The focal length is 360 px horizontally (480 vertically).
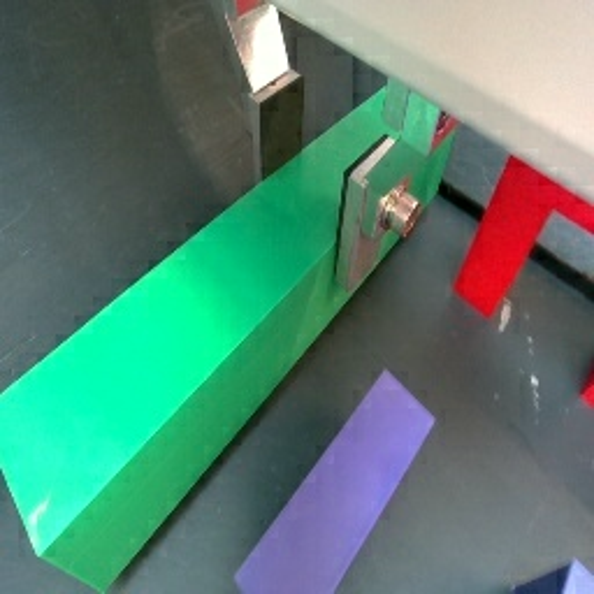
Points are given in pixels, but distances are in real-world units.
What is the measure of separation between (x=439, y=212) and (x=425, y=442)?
0.111m

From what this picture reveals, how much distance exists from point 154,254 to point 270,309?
67 mm

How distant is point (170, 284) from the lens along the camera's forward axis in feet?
0.420

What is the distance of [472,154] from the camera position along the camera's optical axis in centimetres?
20.7

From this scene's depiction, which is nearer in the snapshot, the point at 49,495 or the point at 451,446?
the point at 49,495

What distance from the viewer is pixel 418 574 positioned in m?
0.121

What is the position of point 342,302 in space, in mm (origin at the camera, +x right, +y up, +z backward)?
(23, -1, -161)

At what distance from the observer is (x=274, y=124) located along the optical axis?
150mm

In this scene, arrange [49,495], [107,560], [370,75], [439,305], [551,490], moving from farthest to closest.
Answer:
[370,75]
[439,305]
[551,490]
[107,560]
[49,495]

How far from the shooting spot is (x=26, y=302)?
135mm

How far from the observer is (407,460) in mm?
109

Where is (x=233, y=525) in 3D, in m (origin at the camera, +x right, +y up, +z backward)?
(-0.020, -0.059, -0.127)

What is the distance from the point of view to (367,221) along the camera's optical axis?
12.6 cm

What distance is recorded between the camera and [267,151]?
0.155m

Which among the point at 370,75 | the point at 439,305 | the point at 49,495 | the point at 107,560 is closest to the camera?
the point at 49,495

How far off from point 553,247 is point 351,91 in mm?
136

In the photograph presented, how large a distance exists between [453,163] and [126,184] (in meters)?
0.176

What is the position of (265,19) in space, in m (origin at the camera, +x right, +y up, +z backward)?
(-0.009, 0.080, -0.137)

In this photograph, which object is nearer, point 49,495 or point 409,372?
point 49,495

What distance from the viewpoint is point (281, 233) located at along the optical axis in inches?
5.67

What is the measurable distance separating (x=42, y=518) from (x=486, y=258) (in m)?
0.176

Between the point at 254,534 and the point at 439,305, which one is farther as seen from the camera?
the point at 439,305

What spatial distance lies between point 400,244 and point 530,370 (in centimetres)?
7.6
